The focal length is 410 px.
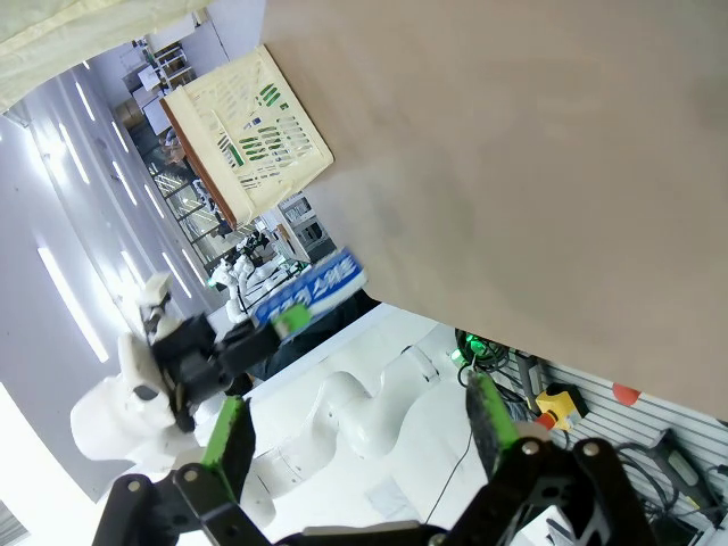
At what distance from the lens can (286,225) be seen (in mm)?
3222

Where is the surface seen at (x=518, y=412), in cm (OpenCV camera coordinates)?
(40.4, 34.5, 98.2)

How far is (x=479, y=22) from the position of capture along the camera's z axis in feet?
0.812

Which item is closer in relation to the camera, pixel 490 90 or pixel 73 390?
pixel 490 90

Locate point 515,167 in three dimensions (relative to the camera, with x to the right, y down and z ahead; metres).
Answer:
(0.128, -0.095, 0.319)

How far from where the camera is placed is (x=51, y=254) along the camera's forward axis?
3.139 m

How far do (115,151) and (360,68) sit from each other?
7478 mm

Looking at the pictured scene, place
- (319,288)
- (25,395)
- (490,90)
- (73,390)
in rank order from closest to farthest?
(490,90), (319,288), (25,395), (73,390)

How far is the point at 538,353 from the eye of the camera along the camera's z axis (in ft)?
1.508

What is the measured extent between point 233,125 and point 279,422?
1.613m

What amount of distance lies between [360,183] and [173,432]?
0.473 meters

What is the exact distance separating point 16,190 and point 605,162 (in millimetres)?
4448

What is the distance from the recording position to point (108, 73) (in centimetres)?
525.5

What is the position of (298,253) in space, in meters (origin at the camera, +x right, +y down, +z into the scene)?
(-0.538, -0.227, 3.336)

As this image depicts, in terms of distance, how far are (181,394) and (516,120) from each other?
427 millimetres

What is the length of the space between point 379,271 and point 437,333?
22.5 cm

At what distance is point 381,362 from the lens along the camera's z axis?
204.0 centimetres

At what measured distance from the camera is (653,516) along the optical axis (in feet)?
1.937

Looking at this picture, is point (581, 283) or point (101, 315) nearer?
point (581, 283)

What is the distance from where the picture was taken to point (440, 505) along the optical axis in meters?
2.244

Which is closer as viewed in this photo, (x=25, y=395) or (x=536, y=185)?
(x=536, y=185)

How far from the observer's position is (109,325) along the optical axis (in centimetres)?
363.8

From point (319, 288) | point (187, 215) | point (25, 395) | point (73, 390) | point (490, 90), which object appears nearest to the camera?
point (490, 90)
